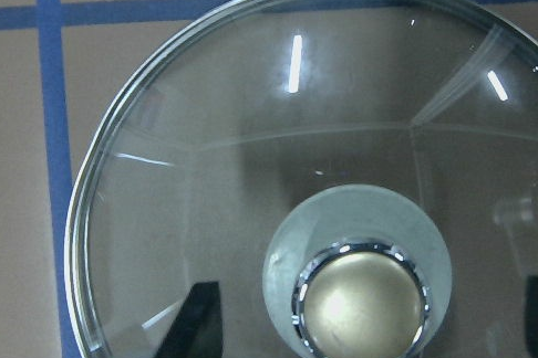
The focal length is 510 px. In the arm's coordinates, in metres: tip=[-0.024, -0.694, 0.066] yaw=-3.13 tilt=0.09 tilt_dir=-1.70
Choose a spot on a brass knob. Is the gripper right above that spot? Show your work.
Brass knob: pixel (360, 312)
Spot straight below the gripper: (369, 293)
Gap right in the image ~ -0.002 m
Gap up in the image ~ -0.006 m
Image right, in the arm's axes = (cos(yaw), sin(yaw)) = (cos(-3.13), sin(-3.13)) = (-1.000, -0.012)
Image up, in the arm's axes = (-sin(yaw), cos(yaw)) = (0.012, -1.000)
Move = gap right * image right + gap up * image up = -0.002 * (-1.000, -0.012) + (-0.006) * (0.012, -1.000) = (0.002, 0.006) m
Target = tip + move = (-0.024, -0.694) + (0.002, 0.006) = (-0.022, -0.688) m
Distance to move = sqrt(0.002**2 + 0.006**2) = 0.006 m
Lined up (within 0.02 m)? 0.006 < 0.02, so yes
